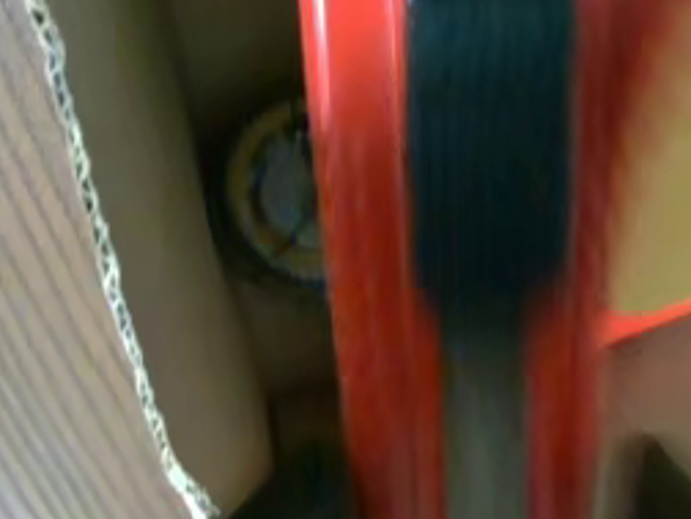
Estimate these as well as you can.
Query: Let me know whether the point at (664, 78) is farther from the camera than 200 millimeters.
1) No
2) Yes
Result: 1
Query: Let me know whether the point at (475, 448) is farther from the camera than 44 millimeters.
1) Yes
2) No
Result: 1
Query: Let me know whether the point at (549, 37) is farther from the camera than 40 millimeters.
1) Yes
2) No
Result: 1
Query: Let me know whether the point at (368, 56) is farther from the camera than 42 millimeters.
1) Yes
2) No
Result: 1
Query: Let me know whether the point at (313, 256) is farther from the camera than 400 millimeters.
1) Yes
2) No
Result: 2
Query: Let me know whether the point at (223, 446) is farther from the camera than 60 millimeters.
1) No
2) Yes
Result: 2
